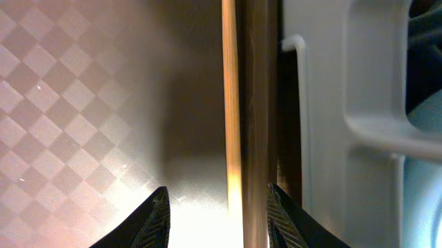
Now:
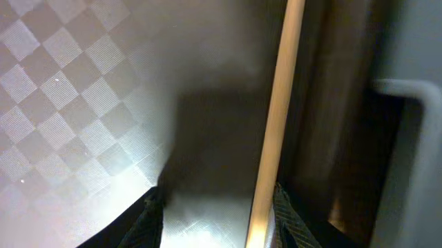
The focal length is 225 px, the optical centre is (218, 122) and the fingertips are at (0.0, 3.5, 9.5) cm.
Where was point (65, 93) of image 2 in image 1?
[48, 96]
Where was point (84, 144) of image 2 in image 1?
[72, 137]
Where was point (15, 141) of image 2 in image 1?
[10, 146]
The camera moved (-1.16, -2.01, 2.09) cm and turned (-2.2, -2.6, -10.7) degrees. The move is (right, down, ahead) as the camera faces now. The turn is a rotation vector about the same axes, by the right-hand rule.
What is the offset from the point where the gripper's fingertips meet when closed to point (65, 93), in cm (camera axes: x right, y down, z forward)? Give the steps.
In image 1: (48, 96)
Lens distortion: small
Without the rotation = (48, 96) rotated by (2.2, 2.6, 10.7) degrees = (71, 59)
Shift in y = 59 − 93 = -34 px
Pixels from centre = 59 − 122 = -63 px
Depth = (focal length × move down − pixels from centre × move ahead) / shift = (225 × (-2.01) − (-63) × 2.09) / (-34) = (-452.25 − (-131.67)) / (-34) = -320.58 / (-34) = 9.4 cm
Right of the camera = (x − centre x) × depth / focal length = (65 − 218) × 9.4 / 225 = -6.4 cm
Down from the camera = (y − centre y) × depth / focal length = (93 − 122) × 9.4 / 225 = -1.2 cm
From the fingertips = (right, down, depth) − fingertips = (-6.4, -1.2, 9.4) − (0.0, 3.5, 9.5) = (-6.4, -4.7, -0.1) cm
Between the fingers? no
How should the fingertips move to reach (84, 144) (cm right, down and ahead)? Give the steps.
In image 1: (72, 137)
Lens distortion: small
Without the rotation = (72, 137) rotated by (2.2, 2.6, 10.7) degrees = (87, 102)
Shift in y = 102 − 144 = -42 px
Pixels from centre = 102 − 122 = -20 px
Depth = (focal length × move down − pixels from centre × move ahead) / shift = (225 × (-2.01) − (-20) × 2.09) / (-42) = (-452.25 − (-41.8)) / (-42) = -410.45 / (-42) = 9.8 cm
Right of the camera = (x − centre x) × depth / focal length = (84 − 218) × 9.8 / 225 = -5.8 cm
Down from the camera = (y − centre y) × depth / focal length = (144 − 122) × 9.8 / 225 = 1.0 cm
From the fingertips = (right, down, depth) − fingertips = (-5.8, 1.0, 9.8) − (0.0, 3.5, 9.5) = (-5.8, -2.5, 0.3) cm
Between the fingers? no
